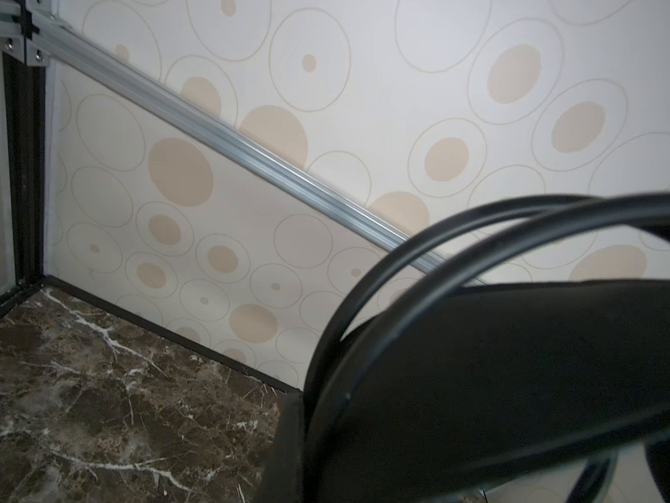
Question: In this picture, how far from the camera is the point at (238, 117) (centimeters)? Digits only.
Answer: 38.8

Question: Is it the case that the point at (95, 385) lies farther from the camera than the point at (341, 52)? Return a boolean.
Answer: True

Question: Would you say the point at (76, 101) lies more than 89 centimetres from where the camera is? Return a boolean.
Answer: False

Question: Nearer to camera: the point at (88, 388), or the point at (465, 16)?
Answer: point at (465, 16)

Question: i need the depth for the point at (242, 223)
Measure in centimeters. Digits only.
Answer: 47.3

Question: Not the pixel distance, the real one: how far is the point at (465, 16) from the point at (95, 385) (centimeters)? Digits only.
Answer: 72.2

